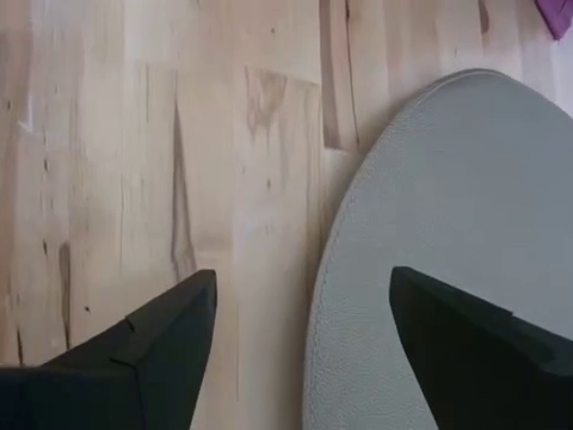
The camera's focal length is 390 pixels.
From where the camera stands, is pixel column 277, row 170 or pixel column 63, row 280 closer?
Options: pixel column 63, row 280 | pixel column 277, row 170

pixel column 63, row 280

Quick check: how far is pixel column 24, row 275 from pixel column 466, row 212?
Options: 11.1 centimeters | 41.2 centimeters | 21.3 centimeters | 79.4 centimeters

21.3 centimeters

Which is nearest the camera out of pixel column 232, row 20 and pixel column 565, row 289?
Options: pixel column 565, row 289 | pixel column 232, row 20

pixel column 232, row 20

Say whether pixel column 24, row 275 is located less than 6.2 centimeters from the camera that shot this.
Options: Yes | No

No

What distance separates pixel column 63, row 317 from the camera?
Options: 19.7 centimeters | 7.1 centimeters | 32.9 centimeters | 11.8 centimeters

11.8 centimeters

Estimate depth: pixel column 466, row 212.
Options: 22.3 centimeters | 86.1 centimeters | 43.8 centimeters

22.3 centimeters

